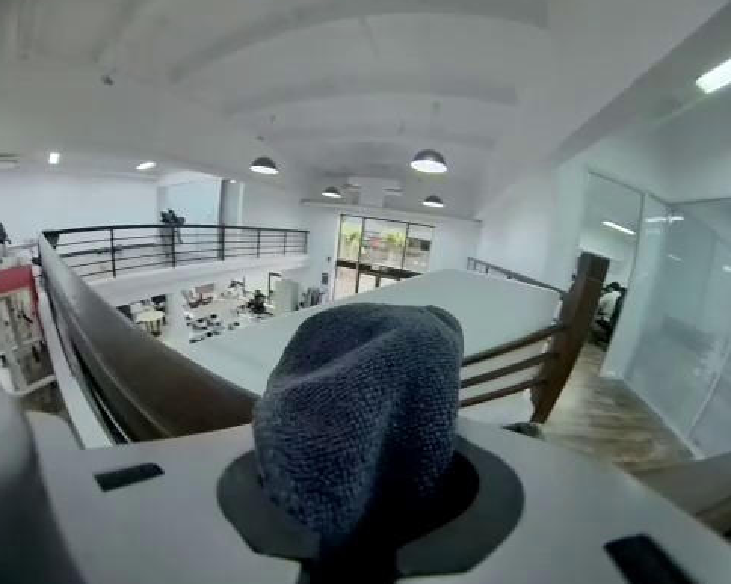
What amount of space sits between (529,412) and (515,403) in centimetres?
12.1

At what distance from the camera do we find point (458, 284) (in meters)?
1.421

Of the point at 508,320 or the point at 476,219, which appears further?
the point at 476,219

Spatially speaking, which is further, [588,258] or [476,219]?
[476,219]

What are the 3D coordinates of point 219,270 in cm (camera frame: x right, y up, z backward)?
(-346.0, 51.5, -497.2)

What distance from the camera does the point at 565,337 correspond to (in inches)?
44.26

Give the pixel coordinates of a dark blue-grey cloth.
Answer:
(357, 399)

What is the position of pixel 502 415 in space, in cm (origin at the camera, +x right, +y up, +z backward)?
(99.7, -91.3, -138.1)

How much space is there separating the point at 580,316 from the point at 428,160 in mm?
2637

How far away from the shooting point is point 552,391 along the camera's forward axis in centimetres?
117.7

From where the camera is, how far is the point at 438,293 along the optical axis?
1.471m

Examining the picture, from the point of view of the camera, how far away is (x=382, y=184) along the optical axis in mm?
5714

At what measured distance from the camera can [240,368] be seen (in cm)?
228.0

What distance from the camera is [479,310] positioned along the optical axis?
1396 millimetres

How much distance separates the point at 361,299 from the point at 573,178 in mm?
2509

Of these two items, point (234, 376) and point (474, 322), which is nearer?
point (474, 322)

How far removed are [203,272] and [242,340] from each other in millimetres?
3438

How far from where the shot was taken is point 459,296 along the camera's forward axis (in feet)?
4.682
